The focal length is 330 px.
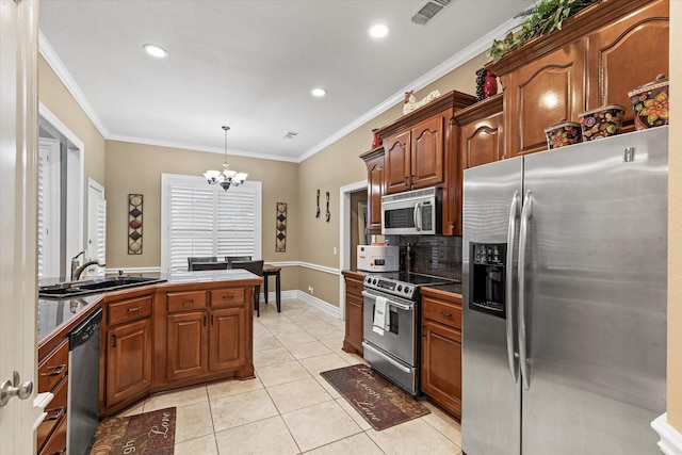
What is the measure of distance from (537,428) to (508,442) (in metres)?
0.23

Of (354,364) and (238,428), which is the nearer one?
(238,428)

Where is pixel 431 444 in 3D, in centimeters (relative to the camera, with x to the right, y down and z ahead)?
(58, 141, 214)

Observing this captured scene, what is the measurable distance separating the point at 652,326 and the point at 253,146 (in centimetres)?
586

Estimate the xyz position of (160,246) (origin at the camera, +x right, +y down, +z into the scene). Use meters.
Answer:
(-3.12, 0.33, 5.71)

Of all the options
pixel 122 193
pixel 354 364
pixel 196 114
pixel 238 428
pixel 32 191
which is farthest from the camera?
pixel 122 193

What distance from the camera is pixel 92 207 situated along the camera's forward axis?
422 centimetres

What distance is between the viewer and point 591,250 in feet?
4.54

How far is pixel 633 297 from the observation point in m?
1.25

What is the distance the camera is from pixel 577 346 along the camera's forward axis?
55.9 inches

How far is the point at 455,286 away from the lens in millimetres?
2744

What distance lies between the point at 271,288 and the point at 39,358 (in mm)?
5385

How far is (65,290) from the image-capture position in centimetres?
242

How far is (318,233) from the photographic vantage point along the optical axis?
6.04 metres

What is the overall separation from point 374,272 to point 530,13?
255 centimetres

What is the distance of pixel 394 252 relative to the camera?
372cm

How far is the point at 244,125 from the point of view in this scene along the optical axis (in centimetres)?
490

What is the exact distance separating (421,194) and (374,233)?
0.96m

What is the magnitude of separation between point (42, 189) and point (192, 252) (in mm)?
2527

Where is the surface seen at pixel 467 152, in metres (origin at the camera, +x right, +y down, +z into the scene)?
(1.02, -0.60, 2.67)

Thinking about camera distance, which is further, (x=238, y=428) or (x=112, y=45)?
(x=112, y=45)

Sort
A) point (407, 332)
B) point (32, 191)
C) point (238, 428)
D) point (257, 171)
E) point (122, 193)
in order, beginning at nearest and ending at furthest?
1. point (32, 191)
2. point (238, 428)
3. point (407, 332)
4. point (122, 193)
5. point (257, 171)

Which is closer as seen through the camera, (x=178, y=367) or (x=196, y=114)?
(x=178, y=367)
